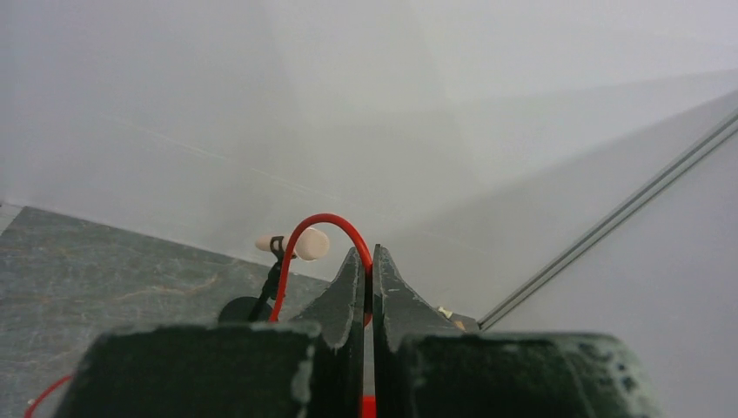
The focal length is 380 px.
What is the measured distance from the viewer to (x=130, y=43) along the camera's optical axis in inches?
20.88

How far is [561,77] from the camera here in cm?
66.8

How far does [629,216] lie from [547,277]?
25.4 centimetres

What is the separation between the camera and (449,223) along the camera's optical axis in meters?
0.869

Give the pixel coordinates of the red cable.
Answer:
(325,217)

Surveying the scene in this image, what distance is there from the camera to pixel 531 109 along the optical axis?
70.0 cm

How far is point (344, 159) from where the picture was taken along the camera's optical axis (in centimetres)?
71.5

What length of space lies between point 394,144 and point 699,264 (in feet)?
2.181

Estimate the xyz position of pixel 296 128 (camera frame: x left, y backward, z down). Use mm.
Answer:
(138, -658, -142)

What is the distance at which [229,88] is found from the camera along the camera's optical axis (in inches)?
23.44

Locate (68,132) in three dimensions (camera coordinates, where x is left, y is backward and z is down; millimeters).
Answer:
(497, -600, -124)

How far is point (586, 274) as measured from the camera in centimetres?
94.7

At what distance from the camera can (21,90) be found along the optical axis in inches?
21.66

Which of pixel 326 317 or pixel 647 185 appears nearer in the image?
pixel 326 317

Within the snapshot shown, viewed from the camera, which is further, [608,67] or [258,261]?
[258,261]

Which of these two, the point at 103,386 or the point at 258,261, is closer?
the point at 103,386

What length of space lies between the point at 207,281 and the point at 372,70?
0.518 metres

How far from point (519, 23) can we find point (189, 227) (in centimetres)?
71.5
